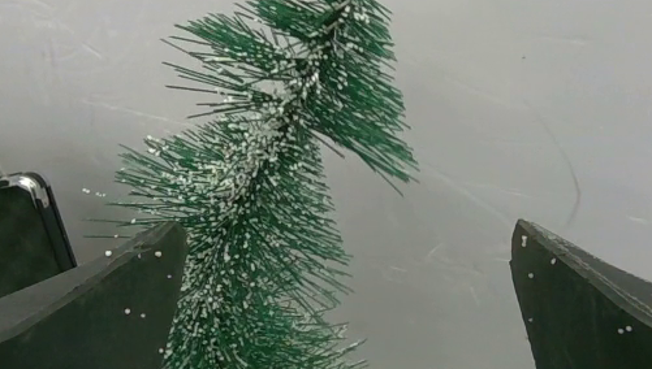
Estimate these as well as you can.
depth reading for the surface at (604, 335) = 3.7 in
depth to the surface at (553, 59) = 10.2 in
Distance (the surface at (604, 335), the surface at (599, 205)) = 9.1 in
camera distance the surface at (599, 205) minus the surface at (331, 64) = 5.7 in
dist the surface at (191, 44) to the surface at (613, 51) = 9.9 in
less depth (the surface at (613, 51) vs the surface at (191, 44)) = the surface at (613, 51)
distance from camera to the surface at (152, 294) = 5.1 in
